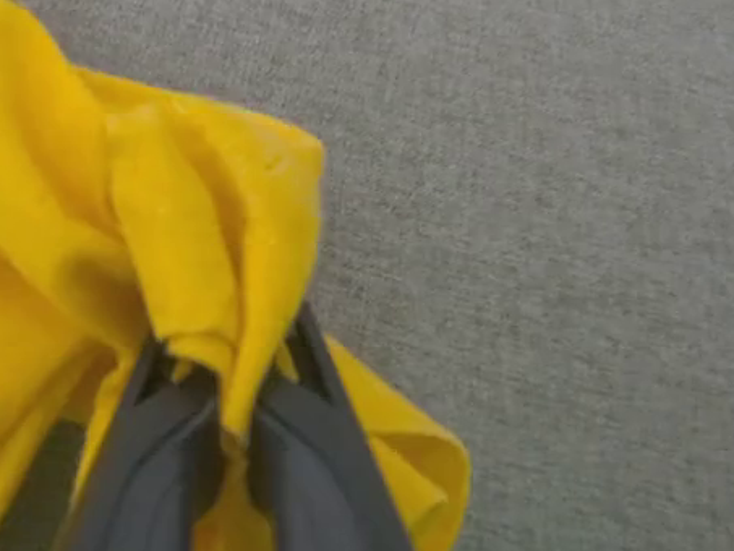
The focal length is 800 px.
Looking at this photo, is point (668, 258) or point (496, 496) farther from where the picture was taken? Point (668, 258) is further away.
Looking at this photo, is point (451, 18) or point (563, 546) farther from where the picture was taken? Point (451, 18) is further away.
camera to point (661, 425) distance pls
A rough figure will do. That's 166 mm.
